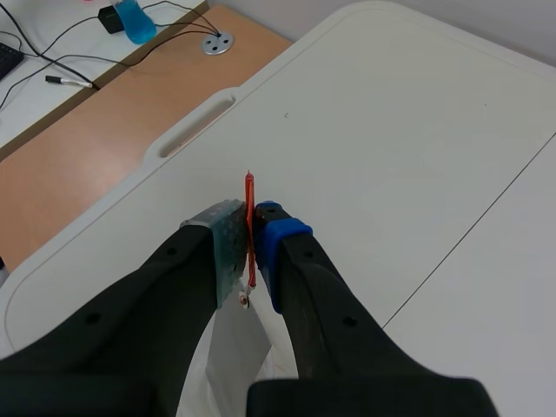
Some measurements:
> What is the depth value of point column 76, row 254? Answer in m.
0.327 m
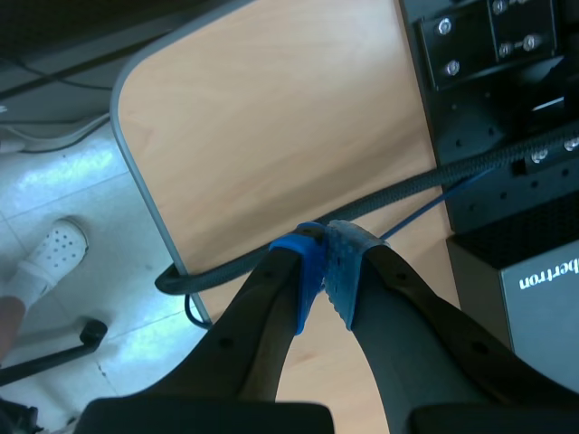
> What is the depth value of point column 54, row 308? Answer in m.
1.118 m
